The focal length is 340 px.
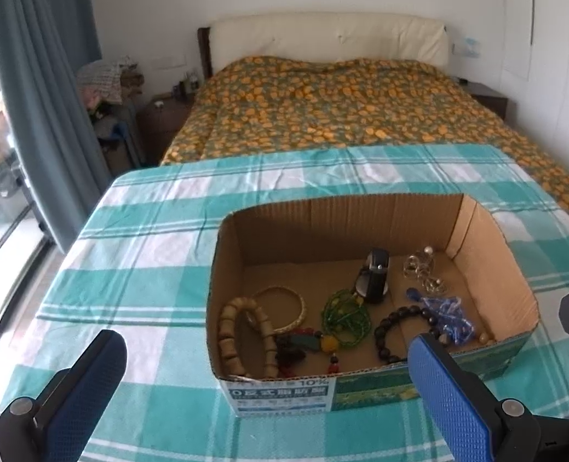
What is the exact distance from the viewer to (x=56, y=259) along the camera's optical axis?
1.67 m

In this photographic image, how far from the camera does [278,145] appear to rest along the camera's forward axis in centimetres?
140.3

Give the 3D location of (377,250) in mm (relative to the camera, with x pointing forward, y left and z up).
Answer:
(339, -95, -20)

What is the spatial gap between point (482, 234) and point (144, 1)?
2516 millimetres

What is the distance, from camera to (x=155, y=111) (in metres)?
2.16

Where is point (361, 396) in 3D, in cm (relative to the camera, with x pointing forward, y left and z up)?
(25.3, -6.5, -13.6)

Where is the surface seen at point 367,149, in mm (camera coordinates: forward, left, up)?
(678, -173, 170)

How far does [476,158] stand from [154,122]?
7.042 feet

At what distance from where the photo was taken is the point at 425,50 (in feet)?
6.56

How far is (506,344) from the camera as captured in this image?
0.734 feet

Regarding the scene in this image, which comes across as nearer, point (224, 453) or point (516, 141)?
point (224, 453)

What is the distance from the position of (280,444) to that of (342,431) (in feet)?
0.18

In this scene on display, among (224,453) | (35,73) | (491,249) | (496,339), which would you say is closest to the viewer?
(224,453)

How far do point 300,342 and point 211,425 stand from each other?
118 mm

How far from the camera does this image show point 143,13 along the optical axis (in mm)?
1899

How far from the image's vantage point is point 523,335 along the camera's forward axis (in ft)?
0.72

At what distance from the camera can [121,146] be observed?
199.3 cm

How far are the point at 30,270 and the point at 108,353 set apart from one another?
6.743ft

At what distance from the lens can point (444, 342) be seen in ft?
0.99

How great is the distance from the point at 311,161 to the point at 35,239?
1.87 metres

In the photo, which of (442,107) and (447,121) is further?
(442,107)

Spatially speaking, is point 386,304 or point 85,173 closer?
point 386,304

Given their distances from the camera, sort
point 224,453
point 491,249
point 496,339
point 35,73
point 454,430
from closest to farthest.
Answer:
point 454,430, point 224,453, point 496,339, point 491,249, point 35,73
